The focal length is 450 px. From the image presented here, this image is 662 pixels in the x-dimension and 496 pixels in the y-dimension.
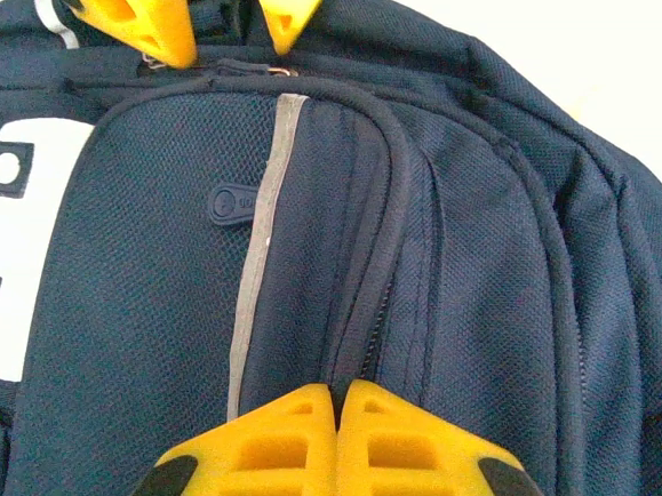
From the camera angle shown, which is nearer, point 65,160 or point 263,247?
point 263,247

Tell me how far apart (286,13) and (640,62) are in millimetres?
149

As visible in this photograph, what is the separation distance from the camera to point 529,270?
121mm

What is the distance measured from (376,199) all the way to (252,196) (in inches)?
1.59

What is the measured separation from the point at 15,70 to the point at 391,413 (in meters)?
0.235

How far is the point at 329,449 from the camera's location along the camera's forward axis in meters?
0.066

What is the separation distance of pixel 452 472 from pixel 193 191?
0.383 ft

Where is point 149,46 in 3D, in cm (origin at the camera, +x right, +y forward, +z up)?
(-6.3, 15.4, 7.0)

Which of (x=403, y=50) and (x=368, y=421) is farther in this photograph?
(x=403, y=50)

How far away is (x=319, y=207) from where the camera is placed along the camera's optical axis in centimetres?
12.8

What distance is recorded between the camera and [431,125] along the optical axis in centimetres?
14.0

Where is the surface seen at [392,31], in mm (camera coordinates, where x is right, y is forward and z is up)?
(22, 156, 76)

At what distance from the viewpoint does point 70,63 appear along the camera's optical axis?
0.662 feet

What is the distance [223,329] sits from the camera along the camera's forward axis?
137mm

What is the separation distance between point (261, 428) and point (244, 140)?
0.096 metres

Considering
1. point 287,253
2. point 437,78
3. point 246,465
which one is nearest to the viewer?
point 246,465

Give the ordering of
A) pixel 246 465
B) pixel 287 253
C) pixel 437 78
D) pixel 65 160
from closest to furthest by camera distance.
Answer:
pixel 246 465 → pixel 287 253 → pixel 437 78 → pixel 65 160

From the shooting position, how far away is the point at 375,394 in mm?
84

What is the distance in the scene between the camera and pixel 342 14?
15.8 centimetres

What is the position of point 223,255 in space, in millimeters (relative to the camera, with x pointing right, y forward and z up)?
(-34, 141, -2)

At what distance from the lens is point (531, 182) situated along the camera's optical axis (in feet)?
0.437

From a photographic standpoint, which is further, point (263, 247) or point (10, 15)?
point (10, 15)

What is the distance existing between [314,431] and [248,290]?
0.064m
